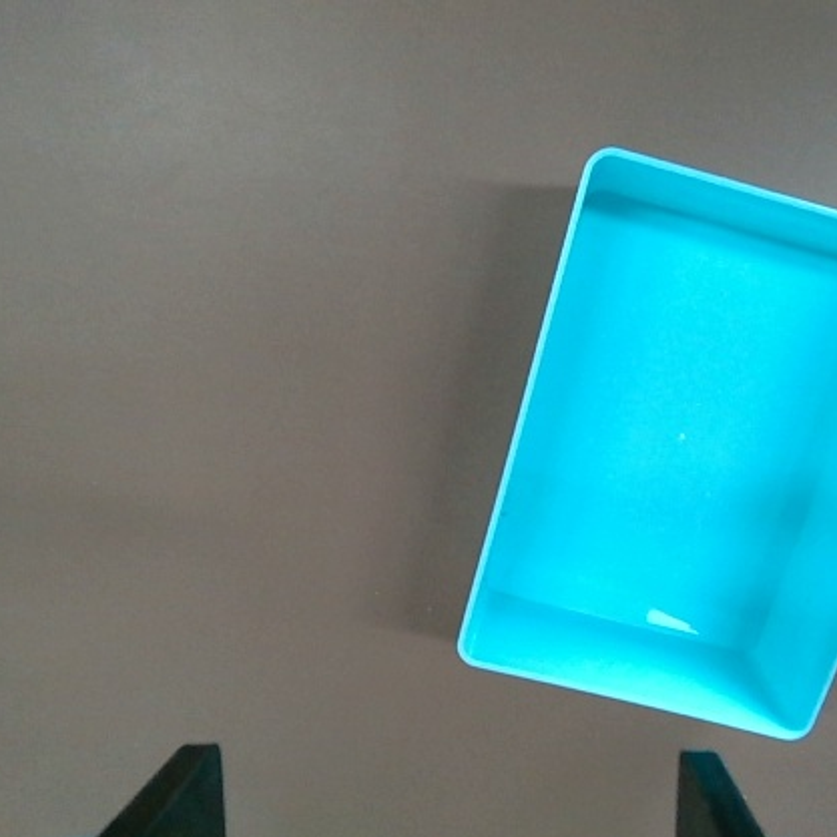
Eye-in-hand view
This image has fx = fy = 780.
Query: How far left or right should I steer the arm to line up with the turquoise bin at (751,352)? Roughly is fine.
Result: 18 cm to the right, approximately.
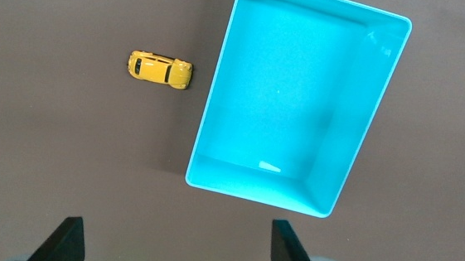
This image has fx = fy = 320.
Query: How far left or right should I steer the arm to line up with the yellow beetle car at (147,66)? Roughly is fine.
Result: 7 cm to the left, approximately.
